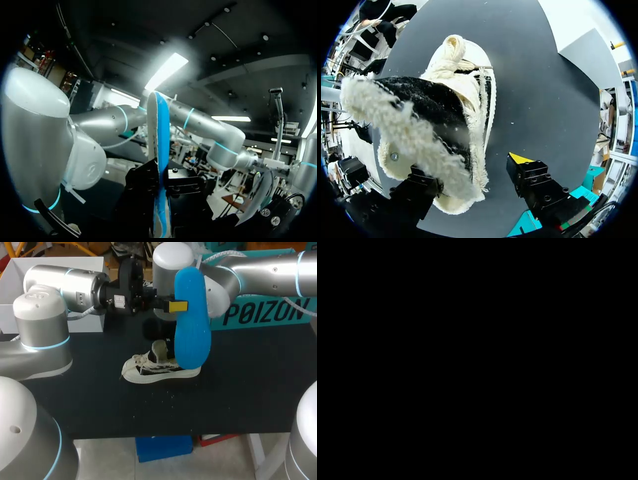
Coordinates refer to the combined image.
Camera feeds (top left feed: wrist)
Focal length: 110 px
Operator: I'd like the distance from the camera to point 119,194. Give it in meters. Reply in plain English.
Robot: Point 119,194 lies at roughly 0.492 m from the camera.
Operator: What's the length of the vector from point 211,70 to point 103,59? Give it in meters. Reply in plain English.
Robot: The vector from point 211,70 to point 103,59 has a length of 3.501 m.
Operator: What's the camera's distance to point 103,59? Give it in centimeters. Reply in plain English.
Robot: Point 103,59 appears at a camera distance of 286.6 cm.
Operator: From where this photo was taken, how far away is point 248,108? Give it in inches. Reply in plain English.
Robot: From where the picture was taken, point 248,108 is about 101.8 in away.
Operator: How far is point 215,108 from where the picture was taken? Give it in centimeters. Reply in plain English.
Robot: Point 215,108 has a depth from the camera of 354.3 cm.
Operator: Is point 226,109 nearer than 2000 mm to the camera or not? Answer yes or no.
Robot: No.
